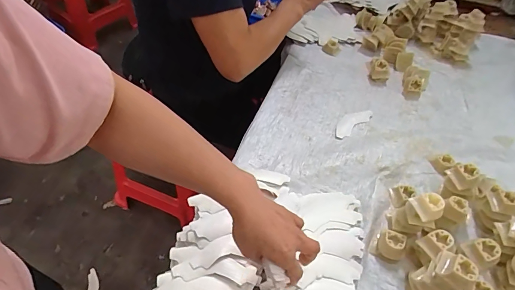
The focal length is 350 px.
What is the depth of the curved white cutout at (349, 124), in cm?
75.2
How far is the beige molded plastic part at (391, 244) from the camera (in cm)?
55.0
